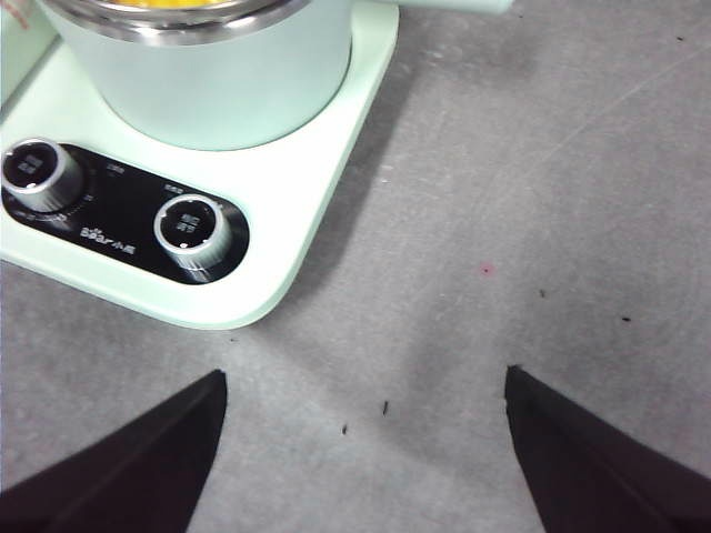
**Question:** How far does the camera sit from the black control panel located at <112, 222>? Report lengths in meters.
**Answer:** It's 0.262 m away.

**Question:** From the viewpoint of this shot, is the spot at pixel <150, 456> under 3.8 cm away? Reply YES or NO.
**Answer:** NO

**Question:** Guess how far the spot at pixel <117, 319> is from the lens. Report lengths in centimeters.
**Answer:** It's about 30.1 cm away.

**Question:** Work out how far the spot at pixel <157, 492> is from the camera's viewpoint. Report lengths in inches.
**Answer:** 3.5 in.

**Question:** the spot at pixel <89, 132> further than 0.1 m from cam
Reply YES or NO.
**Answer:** YES

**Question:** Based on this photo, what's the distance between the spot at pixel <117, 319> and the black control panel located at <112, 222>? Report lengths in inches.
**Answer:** Looks like 2.7 in.

